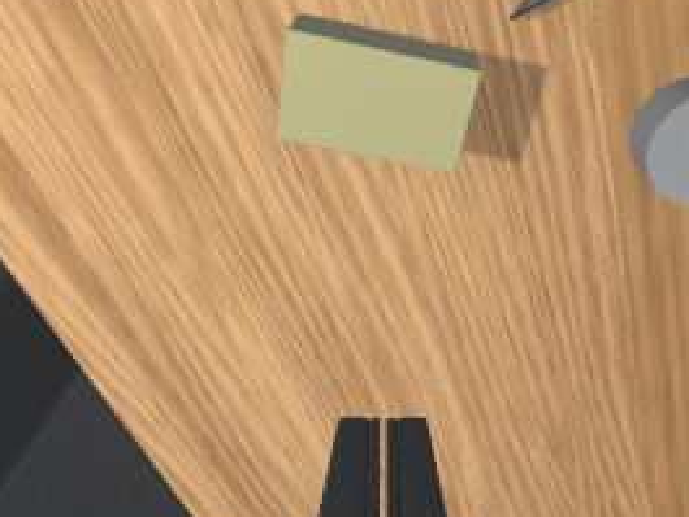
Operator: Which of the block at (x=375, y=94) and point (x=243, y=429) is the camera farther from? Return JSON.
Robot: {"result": "point (x=243, y=429)"}
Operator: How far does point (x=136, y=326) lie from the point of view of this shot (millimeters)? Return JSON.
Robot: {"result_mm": 352}
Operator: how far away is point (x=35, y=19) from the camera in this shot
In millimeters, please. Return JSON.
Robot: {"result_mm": 292}
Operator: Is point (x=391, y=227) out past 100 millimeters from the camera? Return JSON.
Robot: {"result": true}
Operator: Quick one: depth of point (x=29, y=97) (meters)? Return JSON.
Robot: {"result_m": 0.306}
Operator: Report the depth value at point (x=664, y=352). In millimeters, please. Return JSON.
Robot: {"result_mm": 334}
